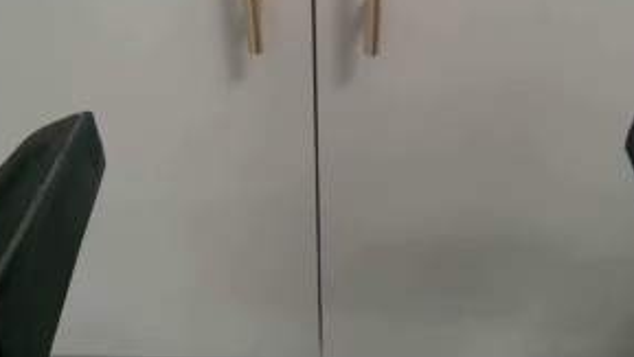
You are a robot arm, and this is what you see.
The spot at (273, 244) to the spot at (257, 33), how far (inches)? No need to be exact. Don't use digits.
Ten inches
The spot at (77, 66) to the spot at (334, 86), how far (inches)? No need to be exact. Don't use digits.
Seven inches
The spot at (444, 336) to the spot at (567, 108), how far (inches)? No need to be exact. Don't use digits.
Thirteen inches
